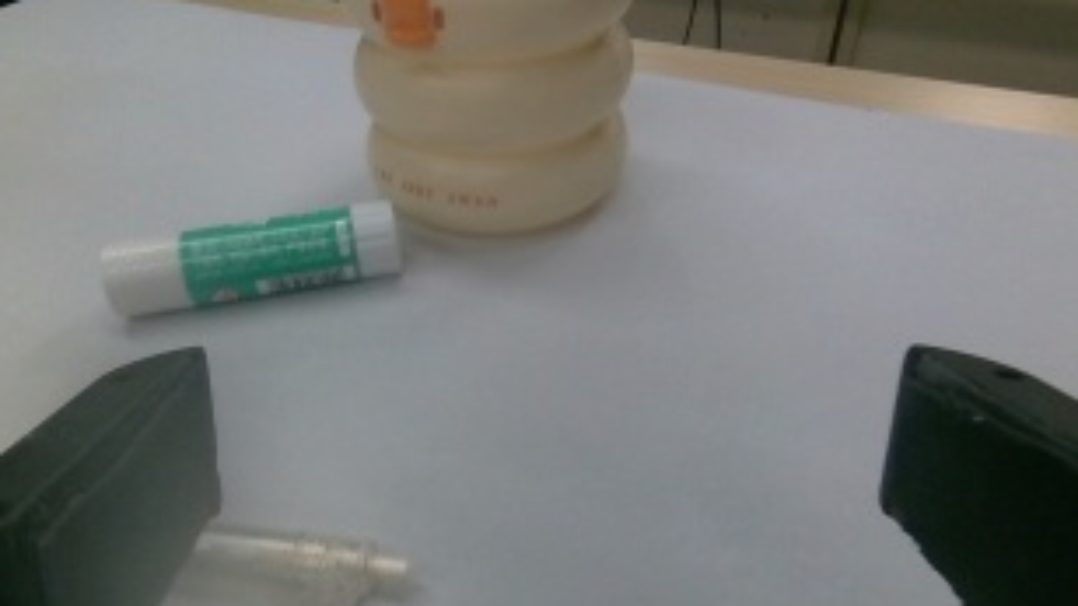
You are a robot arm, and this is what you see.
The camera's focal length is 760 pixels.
* **the green label aperture needed (mm):** 23
* **real length of the green label (mm):** 55
